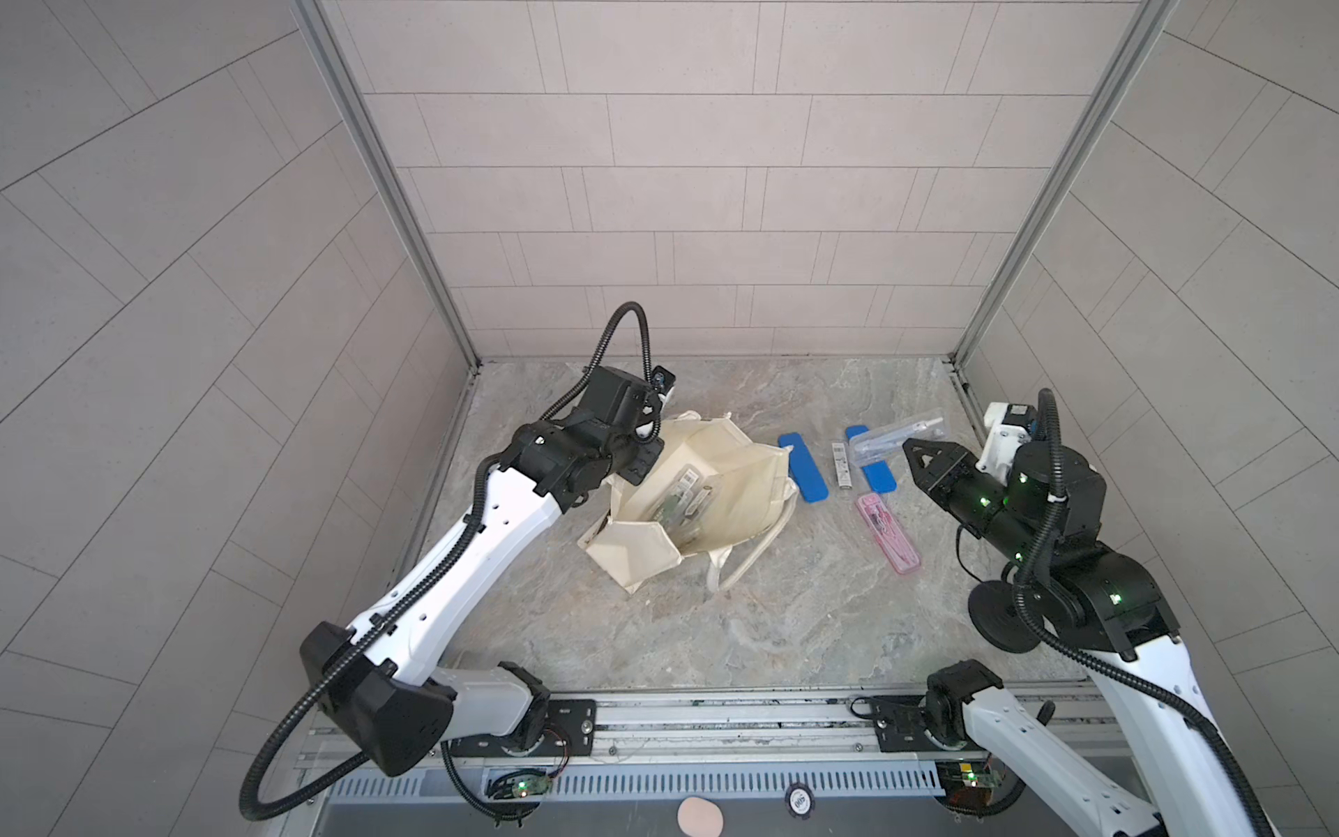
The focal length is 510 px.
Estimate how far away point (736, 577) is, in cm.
79.9
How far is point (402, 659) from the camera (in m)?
0.381
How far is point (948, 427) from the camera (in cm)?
108.3
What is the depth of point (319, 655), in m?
0.379
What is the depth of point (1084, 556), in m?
0.445
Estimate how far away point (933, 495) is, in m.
0.538
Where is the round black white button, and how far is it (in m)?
(800, 797), 0.682 m
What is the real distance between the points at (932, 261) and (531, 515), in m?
0.961
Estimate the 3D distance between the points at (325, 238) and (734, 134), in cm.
66.9
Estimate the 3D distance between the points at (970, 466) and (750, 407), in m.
0.614
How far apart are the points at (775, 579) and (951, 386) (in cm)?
63.4
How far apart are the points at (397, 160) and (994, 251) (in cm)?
112.8
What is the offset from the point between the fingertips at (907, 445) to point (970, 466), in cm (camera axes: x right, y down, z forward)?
2.1, 1.2, -10.6
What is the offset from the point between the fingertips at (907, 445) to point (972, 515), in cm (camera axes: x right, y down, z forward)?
2.3, 6.3, -10.9
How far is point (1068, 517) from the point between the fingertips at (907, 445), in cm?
21.6
